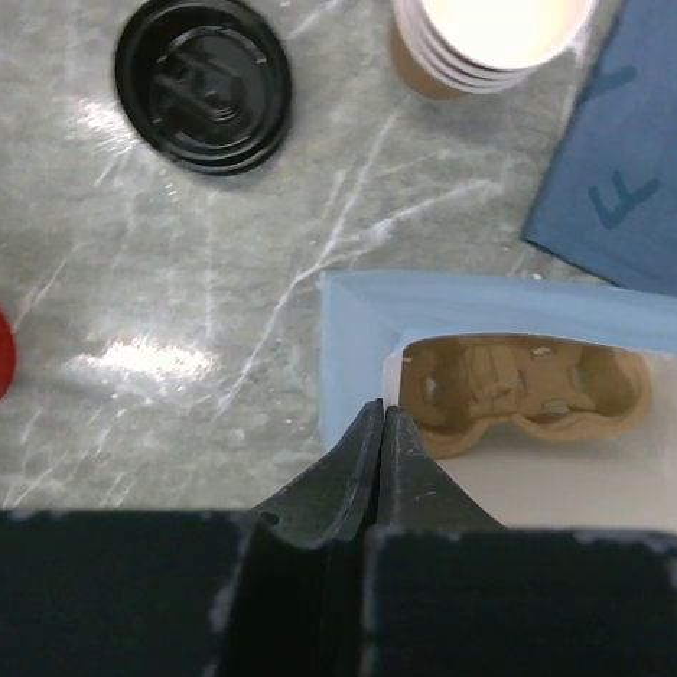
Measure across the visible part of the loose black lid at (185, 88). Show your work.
Real span ≈ 8.8 cm
Edges: (116, 88), (292, 88)
Apparent span = 292 - 116 = 176 px
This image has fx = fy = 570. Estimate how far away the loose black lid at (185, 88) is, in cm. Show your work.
Distance from the camera = focal length × real span / apparent span = 570 × 8.8 / 176 = 28.5 cm
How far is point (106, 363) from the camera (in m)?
0.367
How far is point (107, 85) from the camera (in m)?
0.333
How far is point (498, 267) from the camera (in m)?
0.413
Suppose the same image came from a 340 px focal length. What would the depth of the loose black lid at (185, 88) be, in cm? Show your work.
Distance from the camera = focal length × real span / apparent span = 340 × 8.8 / 176 = 17.0 cm
